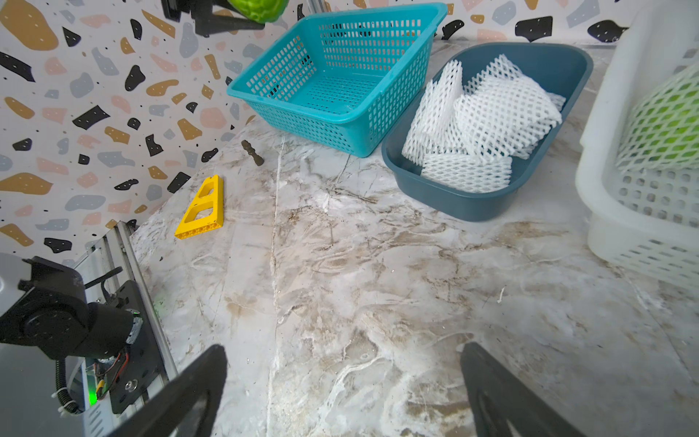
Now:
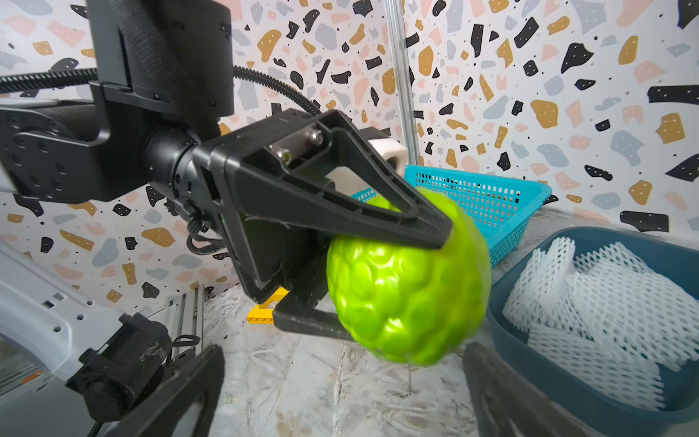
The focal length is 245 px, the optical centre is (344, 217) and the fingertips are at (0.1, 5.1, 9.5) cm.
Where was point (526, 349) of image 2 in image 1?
[417, 179]
